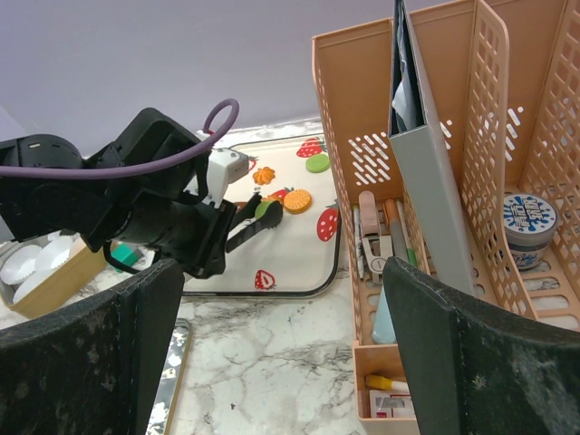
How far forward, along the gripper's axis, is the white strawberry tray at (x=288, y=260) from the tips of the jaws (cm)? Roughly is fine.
22 cm forward.
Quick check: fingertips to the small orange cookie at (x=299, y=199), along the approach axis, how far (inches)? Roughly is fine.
It's 13 in.
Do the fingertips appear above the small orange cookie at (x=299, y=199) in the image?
No.
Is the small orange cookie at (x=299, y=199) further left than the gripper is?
no
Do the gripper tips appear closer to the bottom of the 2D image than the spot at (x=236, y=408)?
No.
